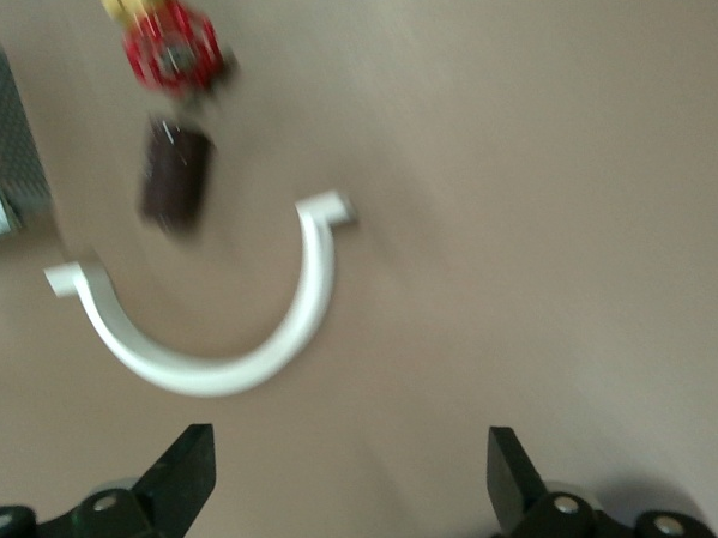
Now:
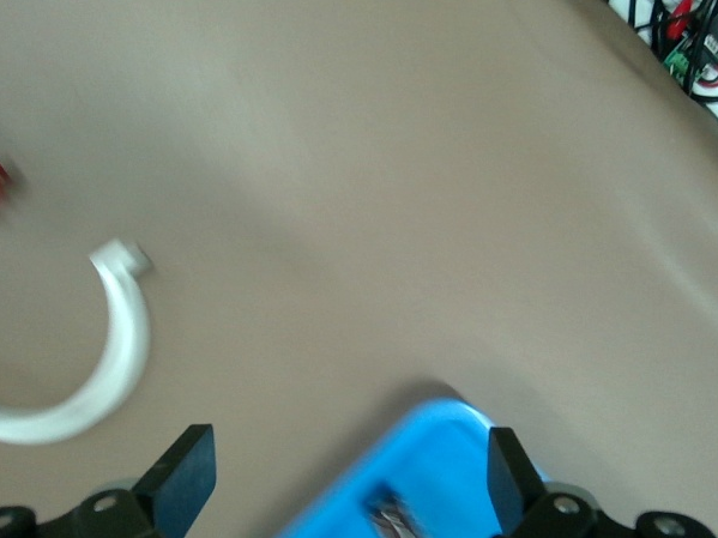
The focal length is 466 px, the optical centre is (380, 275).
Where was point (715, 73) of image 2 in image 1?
out of view
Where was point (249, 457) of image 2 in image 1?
[395, 487]
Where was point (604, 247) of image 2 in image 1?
out of view
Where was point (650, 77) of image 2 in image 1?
out of view
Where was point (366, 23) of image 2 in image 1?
out of view
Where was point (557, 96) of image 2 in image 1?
out of view
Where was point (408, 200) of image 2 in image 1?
out of view
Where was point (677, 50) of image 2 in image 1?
out of view
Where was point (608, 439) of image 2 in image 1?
out of view
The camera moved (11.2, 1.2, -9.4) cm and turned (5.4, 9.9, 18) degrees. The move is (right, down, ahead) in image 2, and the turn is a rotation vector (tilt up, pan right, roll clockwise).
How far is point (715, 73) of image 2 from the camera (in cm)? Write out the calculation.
In image 1: out of view, so can't triangulate
Depth by eye ≈ 36.8 cm
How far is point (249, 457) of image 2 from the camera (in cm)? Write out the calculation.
In image 1: (395, 487)
Lens distortion: small
Corrected for the turn = (395, 487) rotated by (-5.4, -9.9, -18) degrees = (389, 538)
Disparity in x = 389 − 249 = 140 px
Pixels from centre = 389 − 380 = 9 px
Depth = (focal length × move right − pixels from centre × move ahead) / disparity = (466 × 11.2 − 9 × (-9.4)) / 140 = (5219.2 − (-84.6)) / 140 = 5303.8 / 140 = 37.9 cm
